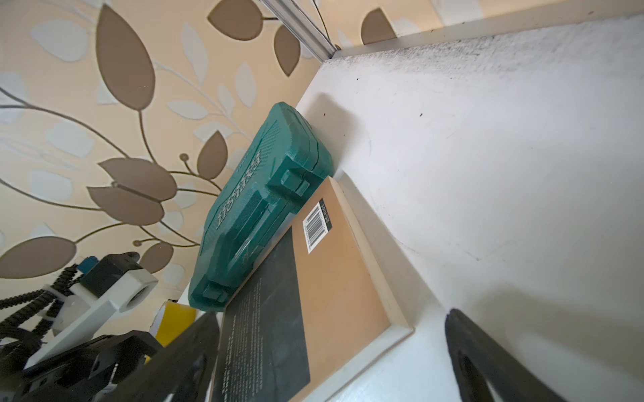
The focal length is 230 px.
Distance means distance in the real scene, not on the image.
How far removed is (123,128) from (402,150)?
1.776 feet

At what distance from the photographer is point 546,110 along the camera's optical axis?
0.385ft

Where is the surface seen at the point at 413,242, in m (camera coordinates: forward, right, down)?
(0.142, 0.054, 0.027)

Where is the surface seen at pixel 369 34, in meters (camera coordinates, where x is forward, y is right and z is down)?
(0.336, 0.063, -0.227)

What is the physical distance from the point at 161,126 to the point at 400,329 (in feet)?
1.818

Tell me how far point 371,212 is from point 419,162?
50 millimetres

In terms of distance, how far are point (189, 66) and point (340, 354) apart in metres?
0.532

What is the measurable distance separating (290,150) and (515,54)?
180mm

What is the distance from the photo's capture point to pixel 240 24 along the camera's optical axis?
448mm

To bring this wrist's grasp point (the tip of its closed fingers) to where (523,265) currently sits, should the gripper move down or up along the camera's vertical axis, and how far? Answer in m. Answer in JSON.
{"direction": "up", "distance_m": 0.023}

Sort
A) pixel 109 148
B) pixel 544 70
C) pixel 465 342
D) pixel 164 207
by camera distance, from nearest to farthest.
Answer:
pixel 465 342
pixel 544 70
pixel 109 148
pixel 164 207

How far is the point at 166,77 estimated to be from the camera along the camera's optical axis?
1.435 feet

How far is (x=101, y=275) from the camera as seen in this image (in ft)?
0.719

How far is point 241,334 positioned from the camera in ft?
0.732

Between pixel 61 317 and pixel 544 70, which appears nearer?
pixel 544 70

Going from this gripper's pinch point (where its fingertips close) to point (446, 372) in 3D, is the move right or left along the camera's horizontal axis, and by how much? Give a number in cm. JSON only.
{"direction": "right", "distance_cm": 5.4}

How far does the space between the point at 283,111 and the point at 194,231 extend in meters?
0.440

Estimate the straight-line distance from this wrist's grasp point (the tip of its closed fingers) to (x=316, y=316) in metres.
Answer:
0.065

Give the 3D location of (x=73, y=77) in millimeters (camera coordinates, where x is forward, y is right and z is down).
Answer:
(393, -444, -194)

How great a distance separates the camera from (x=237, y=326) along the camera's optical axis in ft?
0.781

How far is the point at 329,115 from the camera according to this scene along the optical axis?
32.9 cm

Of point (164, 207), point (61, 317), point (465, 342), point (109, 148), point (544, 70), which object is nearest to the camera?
point (465, 342)

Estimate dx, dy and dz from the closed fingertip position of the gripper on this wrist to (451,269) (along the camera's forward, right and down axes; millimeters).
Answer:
(24, 65, -15)

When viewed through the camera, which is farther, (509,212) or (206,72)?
(206,72)

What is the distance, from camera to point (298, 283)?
18.8 cm

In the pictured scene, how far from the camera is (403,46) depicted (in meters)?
0.261

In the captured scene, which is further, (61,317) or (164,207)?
(164,207)
